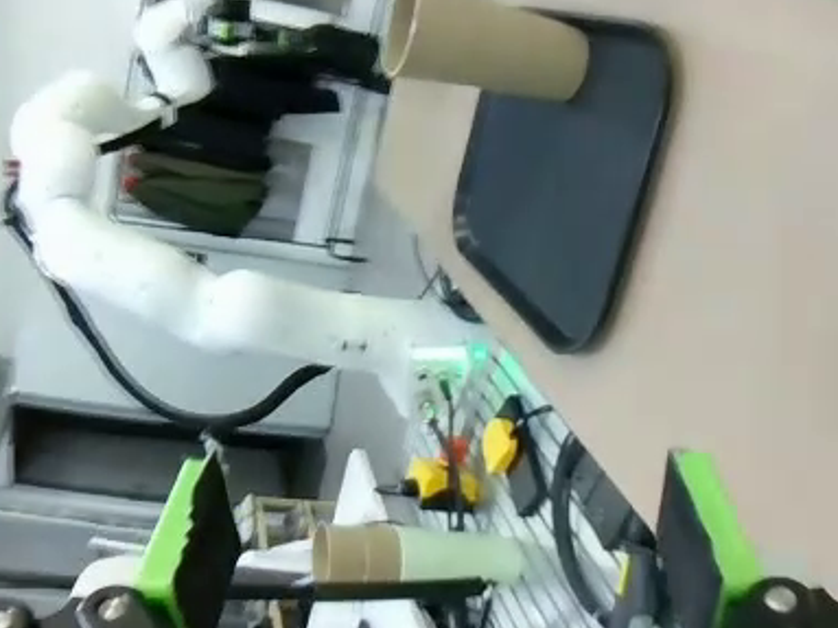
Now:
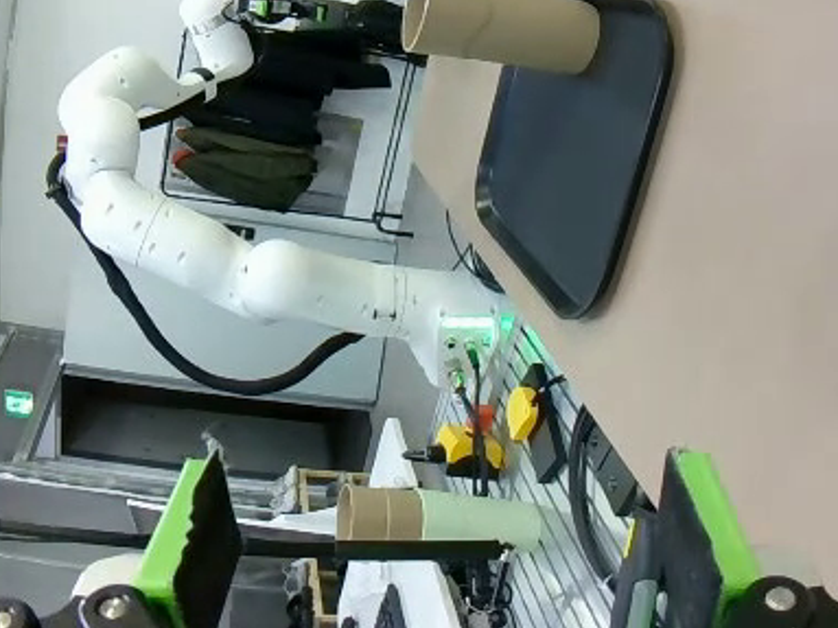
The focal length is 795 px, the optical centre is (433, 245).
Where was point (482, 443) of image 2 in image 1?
[457, 476]
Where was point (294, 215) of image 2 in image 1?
[245, 241]
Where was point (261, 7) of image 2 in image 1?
[222, 30]
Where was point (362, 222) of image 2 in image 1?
[313, 247]
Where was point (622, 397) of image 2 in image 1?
[624, 434]
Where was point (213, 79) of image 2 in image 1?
[171, 105]
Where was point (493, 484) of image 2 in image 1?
[469, 518]
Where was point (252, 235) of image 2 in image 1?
[205, 261]
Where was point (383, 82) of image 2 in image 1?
[333, 106]
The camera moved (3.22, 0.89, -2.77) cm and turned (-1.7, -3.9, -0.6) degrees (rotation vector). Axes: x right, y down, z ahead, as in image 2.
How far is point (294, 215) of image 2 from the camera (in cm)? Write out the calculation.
In image 1: (245, 241)
Lens distortion: small
Without the rotation = (245, 241) rotated by (1.7, 3.9, 0.6) degrees = (301, 216)
Parallax in x = 301 - 294 = 7 px, too small to triangulate
Estimated depth ≈ 450.7 cm
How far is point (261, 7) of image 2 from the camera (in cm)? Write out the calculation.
In image 1: (222, 30)
Lens distortion: too large to triangulate
Estimated depth ≈ 123.6 cm
